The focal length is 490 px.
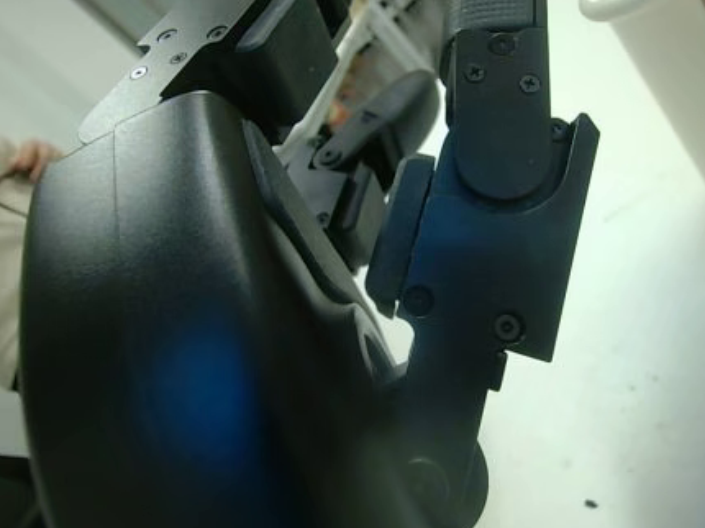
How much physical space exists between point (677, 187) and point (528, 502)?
0.184 meters

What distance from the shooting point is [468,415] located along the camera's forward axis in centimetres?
7.7

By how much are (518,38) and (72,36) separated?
2822mm

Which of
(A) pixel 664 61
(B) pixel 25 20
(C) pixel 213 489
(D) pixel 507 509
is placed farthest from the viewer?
(B) pixel 25 20

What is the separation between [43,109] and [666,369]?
2592 millimetres

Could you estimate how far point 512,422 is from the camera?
0.814 feet

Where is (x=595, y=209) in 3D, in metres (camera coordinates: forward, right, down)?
(0.288, 0.151, -0.034)

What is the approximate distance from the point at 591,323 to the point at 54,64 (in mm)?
2582

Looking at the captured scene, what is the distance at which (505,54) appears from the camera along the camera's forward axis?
0.075 m

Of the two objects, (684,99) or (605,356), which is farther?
(605,356)

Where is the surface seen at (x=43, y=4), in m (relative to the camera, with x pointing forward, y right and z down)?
(2.274, -1.424, -1.201)

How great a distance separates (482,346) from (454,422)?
12mm

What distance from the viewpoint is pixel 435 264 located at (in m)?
0.078

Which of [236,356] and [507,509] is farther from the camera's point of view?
[507,509]

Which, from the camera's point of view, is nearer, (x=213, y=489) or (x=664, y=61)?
(x=213, y=489)

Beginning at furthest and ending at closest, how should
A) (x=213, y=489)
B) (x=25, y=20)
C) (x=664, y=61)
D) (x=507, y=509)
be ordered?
(x=25, y=20) → (x=507, y=509) → (x=664, y=61) → (x=213, y=489)

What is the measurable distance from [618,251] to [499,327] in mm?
222

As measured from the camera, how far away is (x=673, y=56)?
15.8 cm

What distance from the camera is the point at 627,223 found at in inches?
10.46

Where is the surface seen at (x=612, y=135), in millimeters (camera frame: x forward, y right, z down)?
(316, 179, -89)

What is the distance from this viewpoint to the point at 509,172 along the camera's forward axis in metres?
0.075

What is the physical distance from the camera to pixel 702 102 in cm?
16.4

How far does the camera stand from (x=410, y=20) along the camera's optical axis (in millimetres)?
2814
